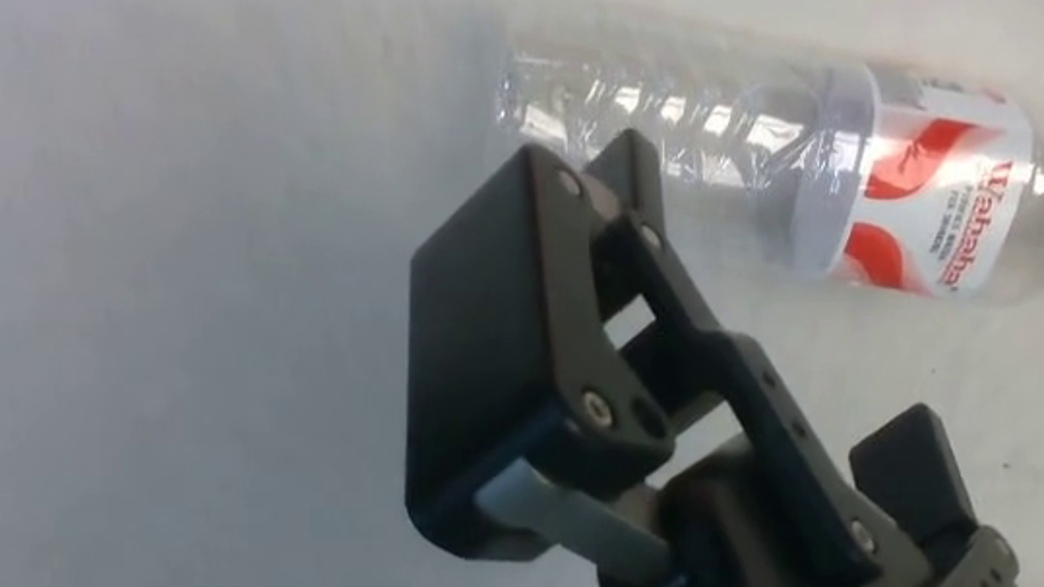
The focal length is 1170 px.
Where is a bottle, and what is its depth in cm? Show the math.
Location: (845, 169)
Opposite edges: (831, 278), (871, 63)
Size in the image = √((871 − 831)² + (278 − 63)²) = 219 px
True size ≈ 6.4 cm
Distance from the camera = focal length × true size ÷ size in the image = 1170 × 6.4 ÷ 219 = 34.2 cm
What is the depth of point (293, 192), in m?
0.405
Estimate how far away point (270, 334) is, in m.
0.439
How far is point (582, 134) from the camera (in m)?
0.389
